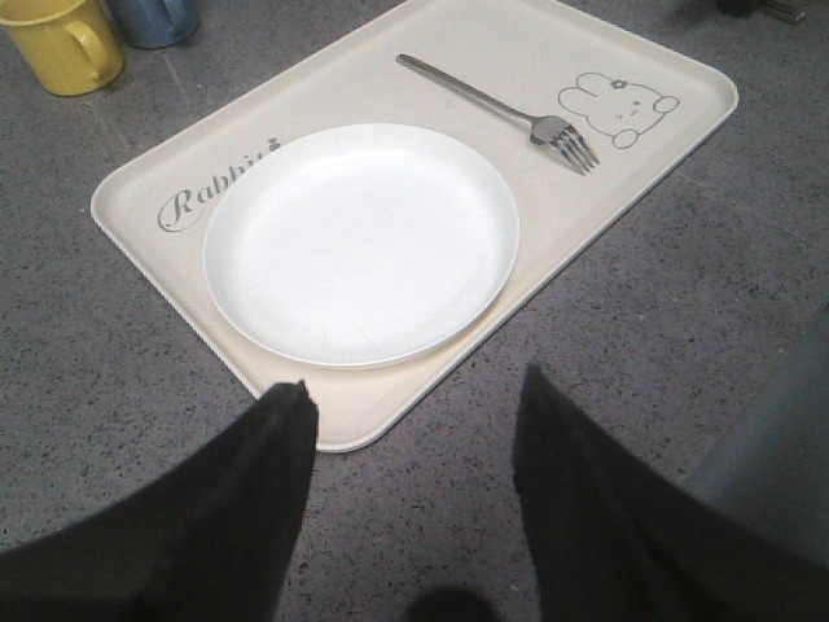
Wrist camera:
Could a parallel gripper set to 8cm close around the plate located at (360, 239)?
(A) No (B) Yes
A
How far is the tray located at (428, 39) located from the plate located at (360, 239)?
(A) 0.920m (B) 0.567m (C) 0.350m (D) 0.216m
D
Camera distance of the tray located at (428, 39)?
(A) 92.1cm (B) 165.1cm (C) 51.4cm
C
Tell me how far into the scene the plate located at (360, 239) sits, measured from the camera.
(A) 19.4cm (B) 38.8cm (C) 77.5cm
B
